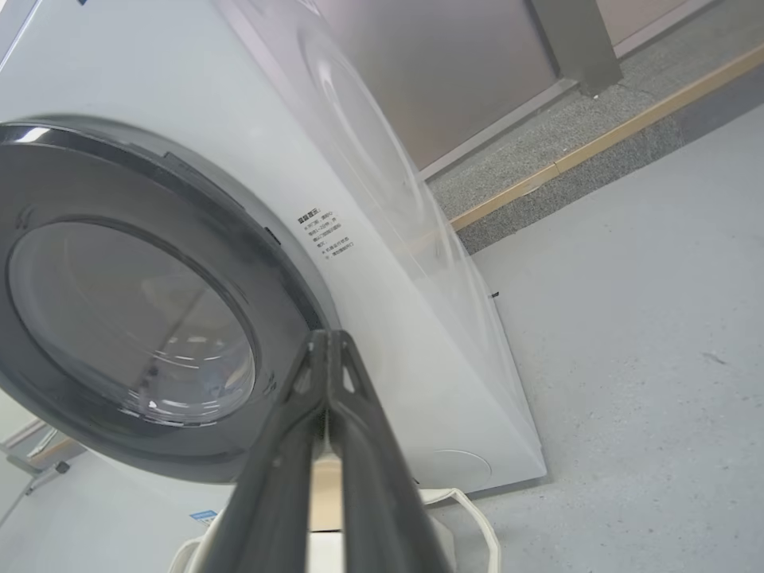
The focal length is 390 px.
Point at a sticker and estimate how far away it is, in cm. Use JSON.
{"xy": [321, 225], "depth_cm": 34.0}
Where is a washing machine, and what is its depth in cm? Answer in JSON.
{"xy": [159, 204], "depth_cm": 31.2}
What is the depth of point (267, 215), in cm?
33.5
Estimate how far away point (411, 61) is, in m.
1.065
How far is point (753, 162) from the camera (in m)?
0.688
